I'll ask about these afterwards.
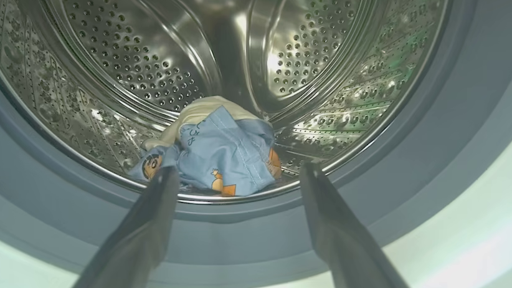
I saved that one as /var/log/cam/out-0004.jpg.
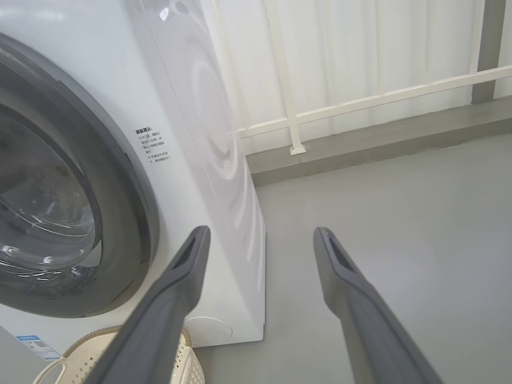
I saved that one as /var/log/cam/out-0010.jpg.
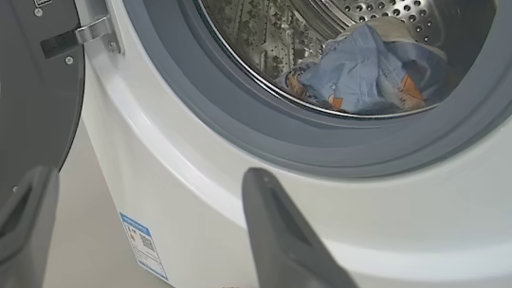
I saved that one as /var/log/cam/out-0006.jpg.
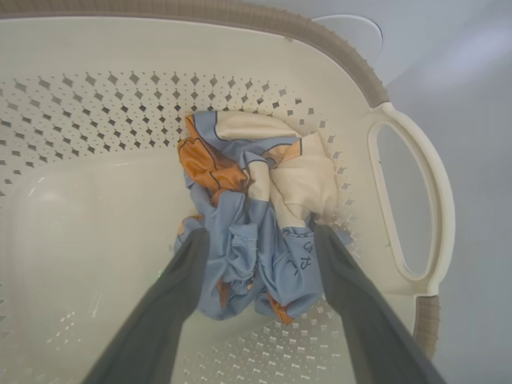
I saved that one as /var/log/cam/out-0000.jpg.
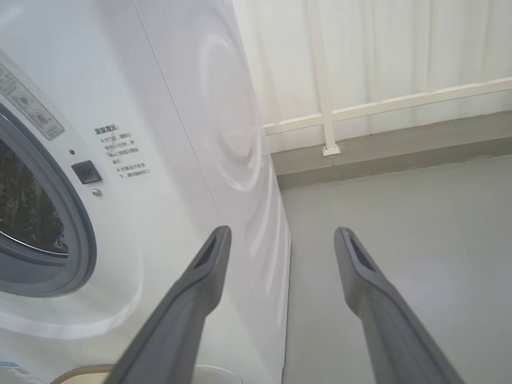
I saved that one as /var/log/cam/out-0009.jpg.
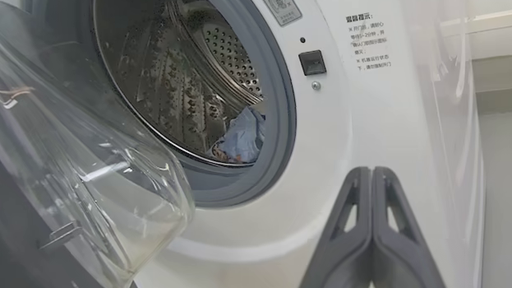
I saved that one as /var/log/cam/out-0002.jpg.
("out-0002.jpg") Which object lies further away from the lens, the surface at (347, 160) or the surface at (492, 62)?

The surface at (492, 62)

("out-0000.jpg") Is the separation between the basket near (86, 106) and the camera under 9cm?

No

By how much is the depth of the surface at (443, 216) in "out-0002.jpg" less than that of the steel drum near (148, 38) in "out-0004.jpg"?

6.2cm

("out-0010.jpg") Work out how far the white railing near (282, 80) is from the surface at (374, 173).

About 50.7cm

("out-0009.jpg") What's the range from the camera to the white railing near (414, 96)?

About 87.0cm

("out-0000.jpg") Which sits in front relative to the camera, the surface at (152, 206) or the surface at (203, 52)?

The surface at (203, 52)

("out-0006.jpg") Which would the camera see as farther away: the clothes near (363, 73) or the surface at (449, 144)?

The clothes near (363, 73)

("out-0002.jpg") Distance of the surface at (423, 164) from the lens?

About 32.7cm

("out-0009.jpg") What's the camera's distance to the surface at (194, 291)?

About 6.9cm

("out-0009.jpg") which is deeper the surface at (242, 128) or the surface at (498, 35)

The surface at (498, 35)

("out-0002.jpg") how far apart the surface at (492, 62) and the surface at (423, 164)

About 87.1cm

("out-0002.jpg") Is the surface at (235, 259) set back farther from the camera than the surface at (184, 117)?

No

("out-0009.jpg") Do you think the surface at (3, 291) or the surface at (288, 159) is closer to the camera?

The surface at (3, 291)

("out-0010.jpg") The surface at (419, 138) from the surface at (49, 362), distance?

About 137.7cm

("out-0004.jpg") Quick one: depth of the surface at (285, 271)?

About 20.6cm

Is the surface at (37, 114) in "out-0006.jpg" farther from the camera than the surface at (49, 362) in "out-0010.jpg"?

No

